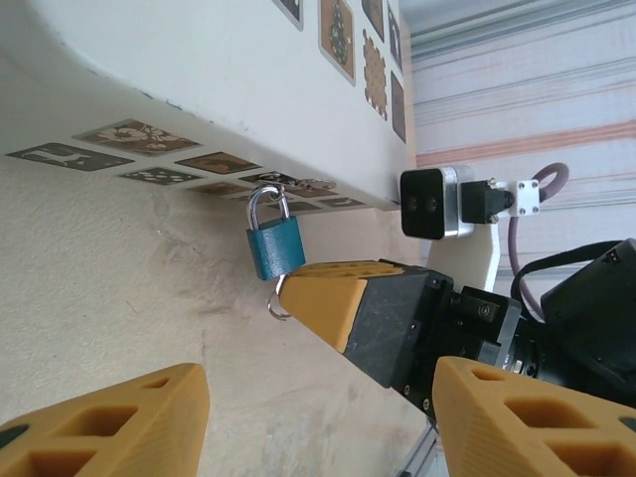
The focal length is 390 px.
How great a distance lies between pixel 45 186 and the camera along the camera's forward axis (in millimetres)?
138

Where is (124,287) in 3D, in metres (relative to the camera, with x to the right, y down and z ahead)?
(-0.080, 0.021, 0.164)

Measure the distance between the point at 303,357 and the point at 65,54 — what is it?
10.14 inches

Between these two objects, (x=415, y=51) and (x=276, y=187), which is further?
(x=415, y=51)

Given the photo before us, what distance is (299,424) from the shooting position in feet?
0.92

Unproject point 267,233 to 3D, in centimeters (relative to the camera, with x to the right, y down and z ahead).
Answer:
(-2.0, -0.2, 16.9)

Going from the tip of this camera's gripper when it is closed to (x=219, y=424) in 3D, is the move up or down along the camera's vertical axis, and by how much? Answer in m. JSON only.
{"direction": "down", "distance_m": 0.066}

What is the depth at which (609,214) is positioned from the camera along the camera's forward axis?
0.62 m

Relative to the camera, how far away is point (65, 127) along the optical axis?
103 millimetres

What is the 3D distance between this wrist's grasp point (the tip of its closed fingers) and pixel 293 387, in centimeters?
19.9

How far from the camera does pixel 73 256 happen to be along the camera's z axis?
0.478 ft

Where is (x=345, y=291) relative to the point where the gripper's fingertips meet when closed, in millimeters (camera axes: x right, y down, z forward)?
(11, -11, 76)

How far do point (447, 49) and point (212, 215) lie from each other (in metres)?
0.74

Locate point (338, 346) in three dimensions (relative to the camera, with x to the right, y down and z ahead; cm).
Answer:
(1.0, 4.6, 16.6)

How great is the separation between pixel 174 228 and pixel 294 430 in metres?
0.17

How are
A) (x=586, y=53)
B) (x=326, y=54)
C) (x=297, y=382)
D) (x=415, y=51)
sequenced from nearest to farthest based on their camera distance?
(x=326, y=54) → (x=297, y=382) → (x=586, y=53) → (x=415, y=51)

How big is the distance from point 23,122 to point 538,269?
0.778ft

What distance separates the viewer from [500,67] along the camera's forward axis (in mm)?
721

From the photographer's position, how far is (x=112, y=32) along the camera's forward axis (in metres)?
0.07

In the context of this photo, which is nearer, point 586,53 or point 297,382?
point 297,382

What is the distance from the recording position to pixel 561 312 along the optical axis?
7.75 inches

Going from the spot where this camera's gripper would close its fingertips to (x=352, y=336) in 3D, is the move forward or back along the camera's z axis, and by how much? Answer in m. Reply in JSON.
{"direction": "forward", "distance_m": 0.076}

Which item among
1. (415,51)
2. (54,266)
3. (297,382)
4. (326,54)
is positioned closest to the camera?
(54,266)

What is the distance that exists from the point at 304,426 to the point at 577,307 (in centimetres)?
19.9

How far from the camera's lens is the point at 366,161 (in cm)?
19.5

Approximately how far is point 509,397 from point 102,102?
0.10 meters

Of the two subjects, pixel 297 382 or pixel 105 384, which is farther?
pixel 297 382
